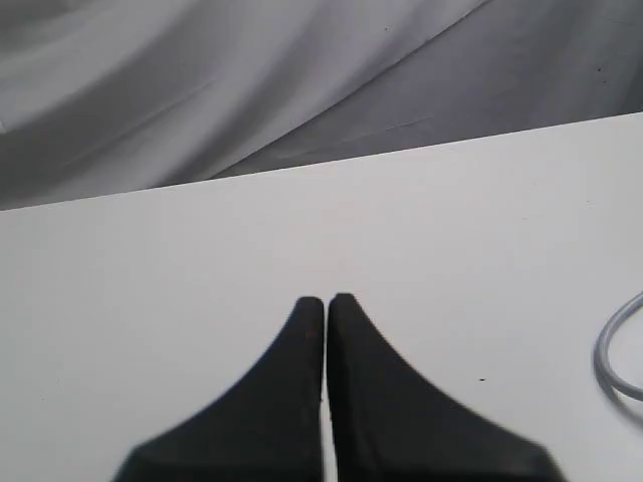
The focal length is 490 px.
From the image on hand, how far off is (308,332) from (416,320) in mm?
314

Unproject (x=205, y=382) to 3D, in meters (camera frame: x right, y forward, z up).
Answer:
(-0.086, 0.375, -0.123)

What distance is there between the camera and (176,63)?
1.070 m

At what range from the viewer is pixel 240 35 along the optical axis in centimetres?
106.6

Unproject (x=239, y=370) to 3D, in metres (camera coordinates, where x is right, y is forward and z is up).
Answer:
(-0.061, 0.379, -0.116)

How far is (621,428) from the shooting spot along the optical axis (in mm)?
288

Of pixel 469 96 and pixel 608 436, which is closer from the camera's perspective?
pixel 608 436

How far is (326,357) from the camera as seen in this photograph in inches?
4.48

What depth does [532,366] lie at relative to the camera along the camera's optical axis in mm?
336

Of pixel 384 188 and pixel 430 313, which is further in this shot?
pixel 384 188

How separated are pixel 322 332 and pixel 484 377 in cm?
26.7

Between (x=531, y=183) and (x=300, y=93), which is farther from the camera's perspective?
(x=300, y=93)

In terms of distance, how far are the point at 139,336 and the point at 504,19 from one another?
1.068m

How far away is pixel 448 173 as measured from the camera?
0.606m

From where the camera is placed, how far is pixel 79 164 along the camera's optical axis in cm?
113.6

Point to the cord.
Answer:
(603, 353)

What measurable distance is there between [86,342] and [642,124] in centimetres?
68.2

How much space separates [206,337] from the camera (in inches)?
16.46
